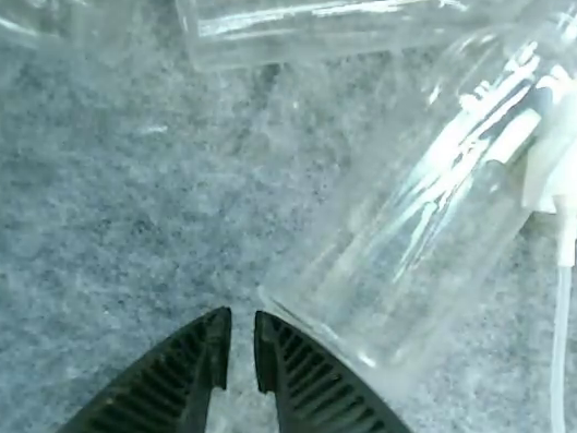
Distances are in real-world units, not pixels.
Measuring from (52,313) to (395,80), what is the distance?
0.113m

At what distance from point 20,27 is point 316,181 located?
0.088 meters

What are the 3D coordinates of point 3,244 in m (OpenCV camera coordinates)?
(-0.071, 0.007, 0.121)

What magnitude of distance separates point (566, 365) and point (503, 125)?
0.074 metres

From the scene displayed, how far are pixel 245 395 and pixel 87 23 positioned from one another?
107 millimetres

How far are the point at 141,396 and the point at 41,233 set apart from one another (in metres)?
0.055

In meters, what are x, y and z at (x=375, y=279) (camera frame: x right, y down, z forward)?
(0.024, 0.018, 0.138)

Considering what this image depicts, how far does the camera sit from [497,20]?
6.06 inches

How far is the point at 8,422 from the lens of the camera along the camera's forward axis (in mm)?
116

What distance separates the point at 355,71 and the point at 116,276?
0.285 ft

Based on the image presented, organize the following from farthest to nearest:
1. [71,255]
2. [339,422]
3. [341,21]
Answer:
1. [341,21]
2. [71,255]
3. [339,422]

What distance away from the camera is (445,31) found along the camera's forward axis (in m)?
0.150

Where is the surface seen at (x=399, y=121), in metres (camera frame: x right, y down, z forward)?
(0.032, -0.027, 0.144)

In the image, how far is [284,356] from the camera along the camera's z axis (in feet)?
0.346

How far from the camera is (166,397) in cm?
9.3

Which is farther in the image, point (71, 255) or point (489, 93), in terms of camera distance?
point (489, 93)

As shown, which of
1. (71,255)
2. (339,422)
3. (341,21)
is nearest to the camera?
(339,422)

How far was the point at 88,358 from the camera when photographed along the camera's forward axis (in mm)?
121

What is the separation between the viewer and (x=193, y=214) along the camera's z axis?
0.131 metres

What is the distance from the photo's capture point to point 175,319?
0.413ft

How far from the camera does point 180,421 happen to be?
88mm

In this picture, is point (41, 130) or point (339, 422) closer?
point (339, 422)

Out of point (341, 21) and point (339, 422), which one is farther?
point (341, 21)
